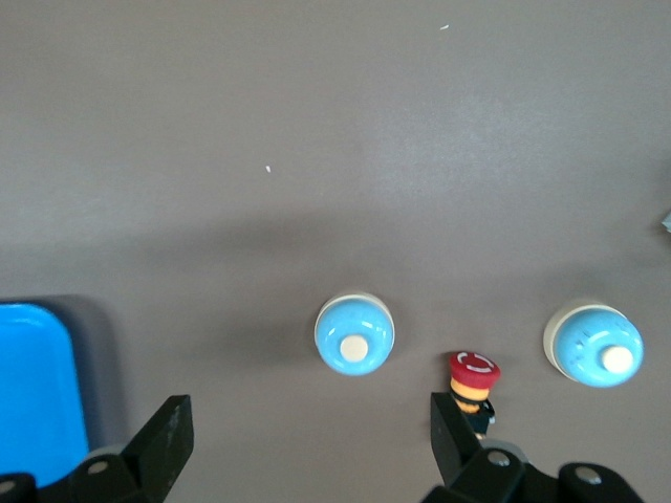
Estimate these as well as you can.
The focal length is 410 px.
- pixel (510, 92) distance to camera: 299 mm
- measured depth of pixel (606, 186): 305 mm
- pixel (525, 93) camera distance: 298 mm
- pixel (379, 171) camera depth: 313 mm
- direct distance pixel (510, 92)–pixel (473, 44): 44 mm
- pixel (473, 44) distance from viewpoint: 295 mm
